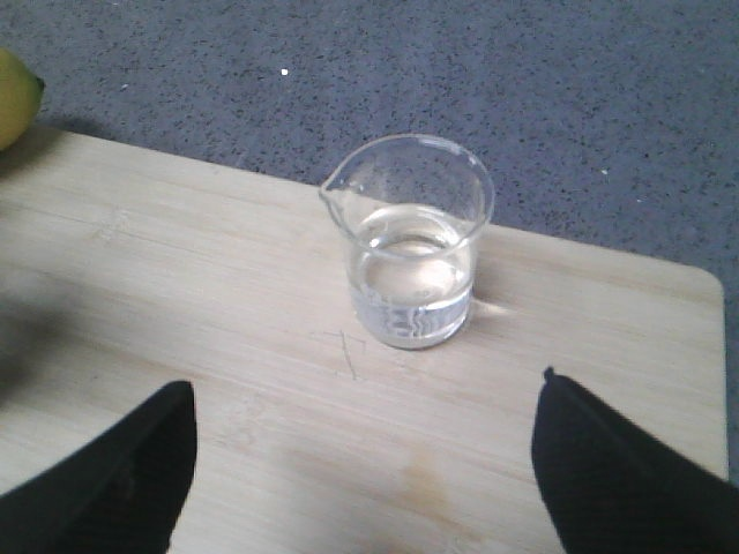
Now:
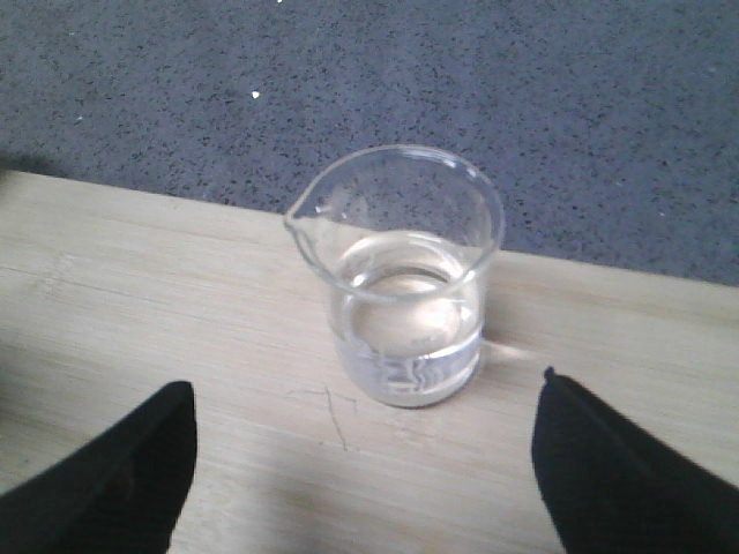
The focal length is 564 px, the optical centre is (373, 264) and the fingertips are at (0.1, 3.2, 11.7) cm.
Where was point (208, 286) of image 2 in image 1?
[244, 243]
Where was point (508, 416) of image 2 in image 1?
[489, 359]
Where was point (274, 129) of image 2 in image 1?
[300, 106]
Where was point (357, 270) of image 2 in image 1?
[374, 234]
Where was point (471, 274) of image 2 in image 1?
[464, 242]
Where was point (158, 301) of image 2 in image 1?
[203, 254]
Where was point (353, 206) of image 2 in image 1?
[370, 180]
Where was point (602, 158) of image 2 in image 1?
[592, 148]
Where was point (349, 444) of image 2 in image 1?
[358, 375]
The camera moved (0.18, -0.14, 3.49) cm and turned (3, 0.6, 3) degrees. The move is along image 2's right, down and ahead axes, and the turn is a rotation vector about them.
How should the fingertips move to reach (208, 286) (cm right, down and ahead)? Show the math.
Match in image 1: (244, 243)
Lens distortion: small
With the camera's turn undone = (244, 243) rotated by (-3, -0.6, -3) degrees = (238, 279)
Shift in x = 238 - 208 = 30 px
Pixels from centre = 238 - 373 = -135 px
Depth = (focal length × move right - pixels from centre × move ahead) / shift = (564 × 0.18 - (-135) × 3.49) / 30 = (101.52 - (-471.15)) / 30 = 572.67 / 30 = 19.1 cm
Right of the camera = (x - centre x) × depth / focal length = (208 - 373) × 19.1 / 564 = -5.6 cm
Down from the camera = (y - centre y) × depth / focal length = (286 - 264) × 19.1 / 564 = 0.7 cm
Offset = (right, down, depth) - fingertips = (-5.6, 0.7, 19.1) - (0.1, 3.2, 11.7) = (-5.7, -2.5, 7.4) cm
If I closed now, would that point be between the fingertips? no
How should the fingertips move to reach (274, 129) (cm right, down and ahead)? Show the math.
Match in image 1: (300, 106)
Lens distortion: small
With the camera's turn undone = (300, 106) rotated by (-3, -0.6, -3) degrees = (288, 141)
Shift in x = 288 - 274 = 14 px
Pixels from centre = 288 - 373 = -85 px
Depth = (focal length × move right - pixels from centre × move ahead) / shift = (564 × 0.18 - (-85) × 3.49) / 14 = (101.52 - (-296.65)) / 14 = 398.17 / 14 = 28.4 cm
Right of the camera = (x - centre x) × depth / focal length = (274 - 373) × 28.4 / 564 = -5.0 cm
Down from the camera = (y - centre y) × depth / focal length = (129 - 264) × 28.4 / 564 = -6.8 cm
Offset = (right, down, depth) - fingertips = (-5.0, -6.8, 28.4) - (0.1, 3.2, 11.7) = (-5.1, -10.0, 16.7) cm
If I closed now, would that point be between the fingertips? no
